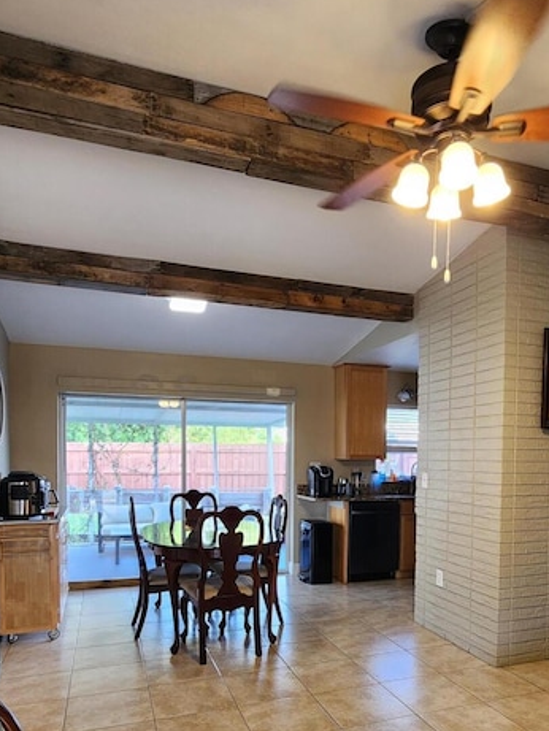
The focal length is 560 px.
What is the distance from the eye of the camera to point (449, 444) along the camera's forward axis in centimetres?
388

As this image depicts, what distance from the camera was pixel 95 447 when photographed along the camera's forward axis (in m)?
5.88

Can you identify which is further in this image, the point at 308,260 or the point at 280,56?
the point at 308,260

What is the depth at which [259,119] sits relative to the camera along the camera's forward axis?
2675 mm

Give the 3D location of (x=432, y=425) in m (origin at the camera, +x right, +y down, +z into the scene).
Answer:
(1.20, 0.48, 4.14)

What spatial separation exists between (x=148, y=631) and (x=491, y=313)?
3.34 meters

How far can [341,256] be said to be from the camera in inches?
168

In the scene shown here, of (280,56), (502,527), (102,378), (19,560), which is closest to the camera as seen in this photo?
(280,56)

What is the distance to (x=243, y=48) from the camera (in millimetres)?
2366

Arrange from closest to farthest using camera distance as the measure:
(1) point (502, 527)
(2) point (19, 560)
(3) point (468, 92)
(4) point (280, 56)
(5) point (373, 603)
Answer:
(3) point (468, 92) → (4) point (280, 56) → (1) point (502, 527) → (2) point (19, 560) → (5) point (373, 603)

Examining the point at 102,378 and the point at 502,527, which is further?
the point at 102,378

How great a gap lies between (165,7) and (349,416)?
4474 mm

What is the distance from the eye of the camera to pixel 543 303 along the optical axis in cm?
353

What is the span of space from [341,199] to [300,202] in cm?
120

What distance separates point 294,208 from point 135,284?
4.52 ft

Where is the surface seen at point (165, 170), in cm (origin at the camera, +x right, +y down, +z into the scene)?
(-56, -99, 335)

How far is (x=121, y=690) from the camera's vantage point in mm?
2923

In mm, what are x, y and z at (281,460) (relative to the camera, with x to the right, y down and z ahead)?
(97, 1144, 6367)

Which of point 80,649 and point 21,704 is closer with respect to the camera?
point 21,704

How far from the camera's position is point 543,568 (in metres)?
3.26

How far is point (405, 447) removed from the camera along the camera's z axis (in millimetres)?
6584

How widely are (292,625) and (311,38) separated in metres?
3.67

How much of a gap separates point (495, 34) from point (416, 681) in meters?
2.98
